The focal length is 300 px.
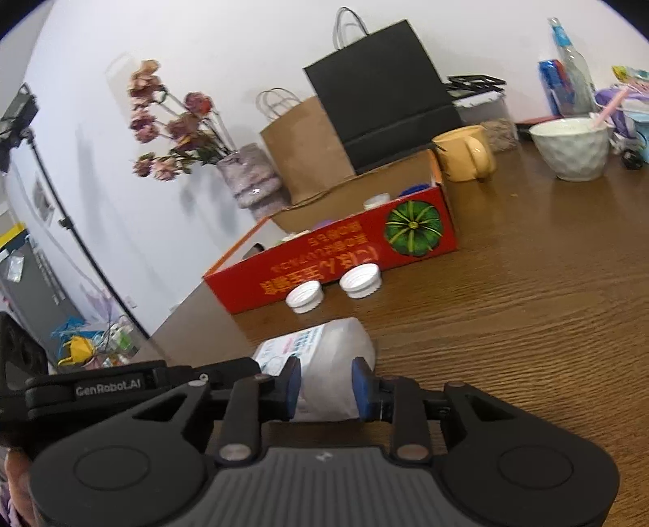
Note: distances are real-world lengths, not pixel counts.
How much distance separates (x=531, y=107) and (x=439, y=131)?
0.28 metres

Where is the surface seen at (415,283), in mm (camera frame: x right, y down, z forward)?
(84, -9, 274)

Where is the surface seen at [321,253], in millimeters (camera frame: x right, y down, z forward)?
(-4, -42, 329)

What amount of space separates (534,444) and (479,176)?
45.4 cm

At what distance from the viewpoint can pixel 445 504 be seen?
39 mm

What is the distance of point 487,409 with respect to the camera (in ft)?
0.24

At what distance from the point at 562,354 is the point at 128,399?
0.23 meters

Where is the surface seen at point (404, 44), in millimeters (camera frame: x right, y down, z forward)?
(151, -477, 419)

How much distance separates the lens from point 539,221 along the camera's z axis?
0.25 meters

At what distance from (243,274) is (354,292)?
0.15m

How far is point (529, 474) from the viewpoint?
0.04 metres

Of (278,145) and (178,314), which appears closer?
(178,314)

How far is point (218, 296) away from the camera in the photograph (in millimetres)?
416

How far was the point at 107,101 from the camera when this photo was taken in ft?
2.58

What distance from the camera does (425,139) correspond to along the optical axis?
52.6cm

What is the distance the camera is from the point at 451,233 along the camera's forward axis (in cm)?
27.3

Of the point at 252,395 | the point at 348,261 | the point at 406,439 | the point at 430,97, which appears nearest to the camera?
the point at 406,439

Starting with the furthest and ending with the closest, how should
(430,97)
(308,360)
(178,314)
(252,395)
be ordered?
1. (178,314)
2. (430,97)
3. (308,360)
4. (252,395)

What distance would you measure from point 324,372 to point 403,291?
0.15 meters

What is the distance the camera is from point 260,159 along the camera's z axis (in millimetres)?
720

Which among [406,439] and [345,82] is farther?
[345,82]

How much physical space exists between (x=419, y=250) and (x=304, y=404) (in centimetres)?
20.3

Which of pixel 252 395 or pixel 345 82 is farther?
pixel 345 82
